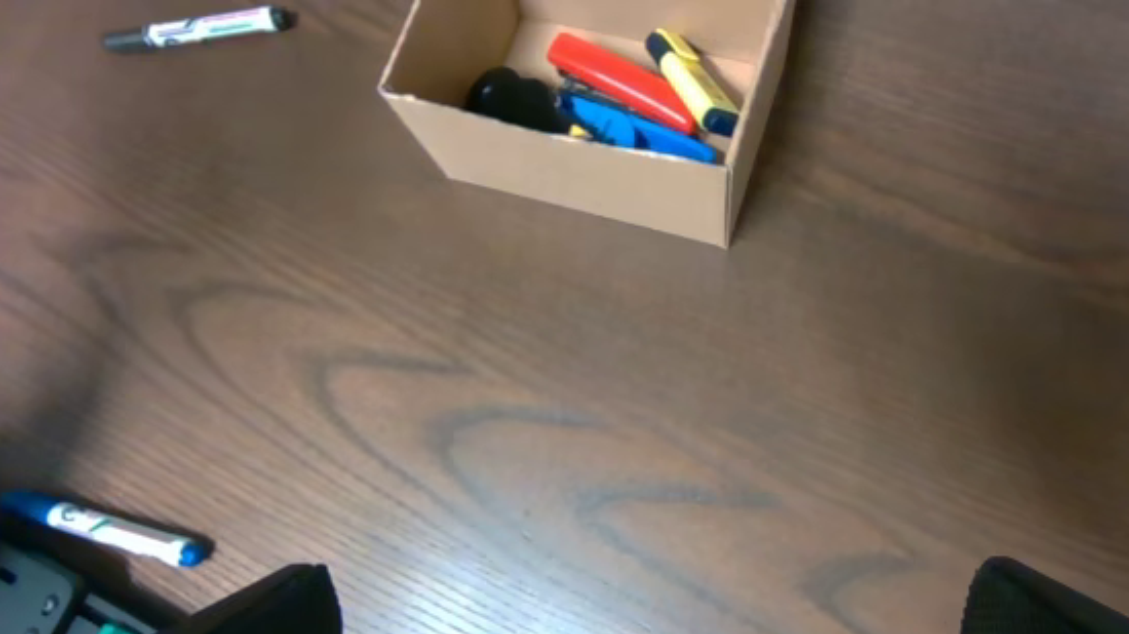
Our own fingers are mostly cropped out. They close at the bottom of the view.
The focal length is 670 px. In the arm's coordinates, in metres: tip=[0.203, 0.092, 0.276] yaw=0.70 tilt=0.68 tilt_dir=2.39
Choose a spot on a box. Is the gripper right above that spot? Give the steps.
Box: at (657, 191)
Spot straight below the gripper: (697, 556)
Gap right in the picture ~ -0.016 m
Gap up in the picture ~ 0.192 m
Picture right, in the arm's axes = (cos(yaw), sin(yaw)) = (cos(0.70), sin(0.70)) = (0.765, 0.644)
Picture up, in the arm's axes = (-sin(yaw), cos(yaw)) = (-0.644, 0.765)
Move = gap right * picture right + gap up * picture up = -0.016 * (0.765, 0.644) + 0.192 * (-0.644, 0.765) = (-0.136, 0.137) m
Target = tip + move = (0.203, 0.092) + (-0.136, 0.137) = (0.067, 0.229) m
Distance to move = sqrt((-0.136)**2 + 0.137**2) = 0.193 m
Lined up (within 0.02 m)? 0.193 >= 0.02, so no
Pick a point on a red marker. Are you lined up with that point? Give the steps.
Red marker: at (590, 62)
Spot straight below the gripper: (697, 556)
Gap right in the picture ~ -0.059 m
Gap up in the picture ~ 0.289 m
Picture right, in the arm's axes = (cos(yaw), sin(yaw)) = (cos(0.70), sin(0.70)) = (0.765, 0.644)
Picture up, in the arm's axes = (-sin(yaw), cos(yaw)) = (-0.644, 0.765)
Move = gap right * picture right + gap up * picture up = -0.059 * (0.765, 0.644) + 0.289 * (-0.644, 0.765) = (-0.231, 0.183) m
Target = tip + move = (0.203, 0.092) + (-0.231, 0.183) = (-0.028, 0.275) m
Distance to move = sqrt((-0.231)**2 + 0.183**2) = 0.295 m
Lined up (within 0.02 m)? 0.295 >= 0.02, so no
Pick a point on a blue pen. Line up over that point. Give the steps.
Blue pen: at (150, 542)
Spot straight below the gripper: (697, 556)
Gap right in the picture ~ -0.321 m
Gap up in the picture ~ 0.005 m
Picture right, in the arm's axes = (cos(yaw), sin(yaw)) = (cos(0.70), sin(0.70)) = (0.765, 0.644)
Picture up, in the arm's axes = (-sin(yaw), cos(yaw)) = (-0.644, 0.765)
Move = gap right * picture right + gap up * picture up = -0.321 * (0.765, 0.644) + 0.005 * (-0.644, 0.765) = (-0.249, -0.203) m
Target = tip + move = (0.203, 0.092) + (-0.249, -0.203) = (-0.046, -0.111) m
Distance to move = sqrt((-0.249)**2 + (-0.203)**2) = 0.321 m
Lined up already (within 0.02 m)? 0.321 >= 0.02, so no
